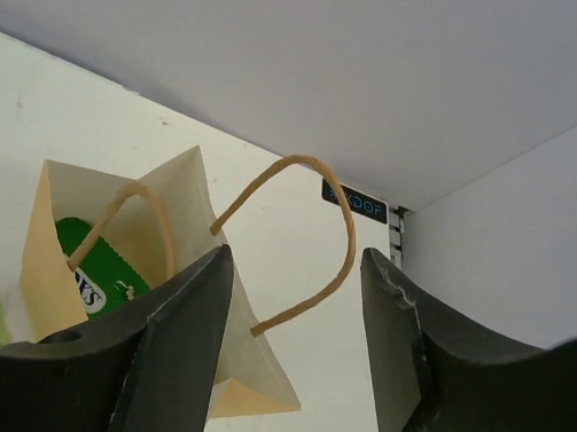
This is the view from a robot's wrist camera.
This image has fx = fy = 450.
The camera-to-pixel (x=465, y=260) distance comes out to 55cm.
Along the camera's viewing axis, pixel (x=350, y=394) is 48cm out.
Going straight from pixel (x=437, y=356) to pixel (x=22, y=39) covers 53cm.
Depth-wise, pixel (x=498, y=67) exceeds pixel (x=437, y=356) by 36cm.
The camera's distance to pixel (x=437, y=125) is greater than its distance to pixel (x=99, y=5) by 9cm.
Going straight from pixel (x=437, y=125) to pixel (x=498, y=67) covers 10cm.
